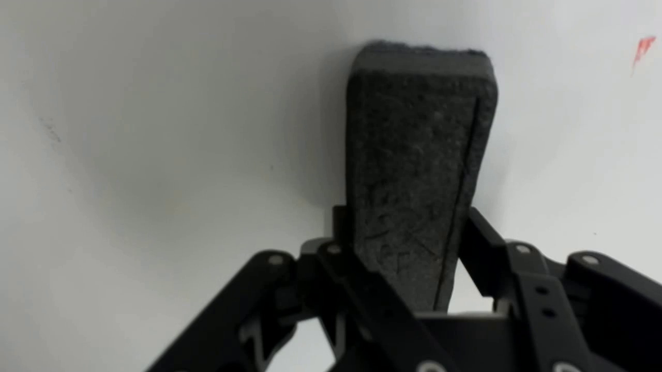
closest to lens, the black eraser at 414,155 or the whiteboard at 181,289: black eraser
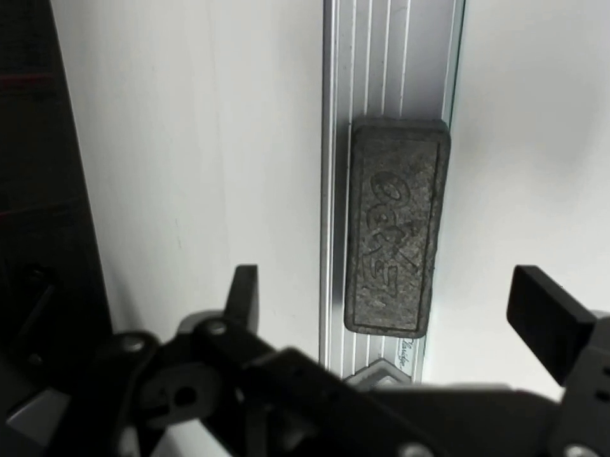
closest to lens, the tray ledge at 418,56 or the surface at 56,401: tray ledge at 418,56
